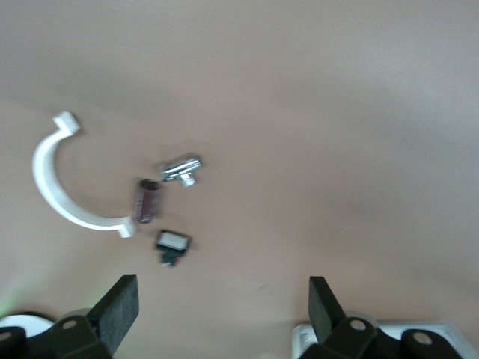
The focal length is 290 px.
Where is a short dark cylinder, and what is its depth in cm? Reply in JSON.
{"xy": [147, 200], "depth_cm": 41.5}
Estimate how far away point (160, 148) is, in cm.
40.5
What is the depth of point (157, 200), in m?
0.44
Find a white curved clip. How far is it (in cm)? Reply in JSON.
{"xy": [56, 188], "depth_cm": 43.6}
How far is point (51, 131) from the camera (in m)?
0.40
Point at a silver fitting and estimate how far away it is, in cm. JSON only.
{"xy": [181, 169], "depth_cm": 39.7}
